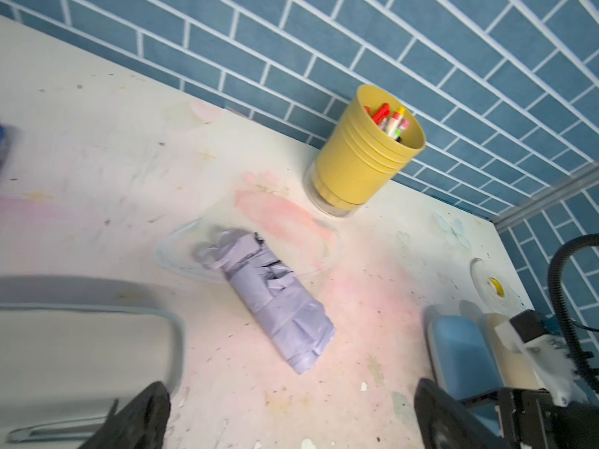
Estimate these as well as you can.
> Is the lilac umbrella seen at <273, 307> out past 10 cm from the camera? Reply YES or NO.
YES.
> Which is the more faraway one, the yellow pen cup seen at <362, 155> or the spot at <143, 252>?
yellow pen cup seen at <362, 155>
> Distance, the lilac umbrella seen at <273, 307> to the yellow pen cup seen at <362, 155>? Use centimeters.
21.8
> Quick one: the spot at <508, 176> nearer the lens than the spot at <248, 360>? Reply YES or NO.
NO.
> Range to the spot at <528, 405>? Use centimeters.
23.4
> Does the spot at <582, 289> sit beyond the 91 cm mark from the camera? Reply YES or NO.
NO.
> Okay, the spot at <157, 284> versus the spot at <171, 61>: which one's closer to the camera?
spot at <157, 284>
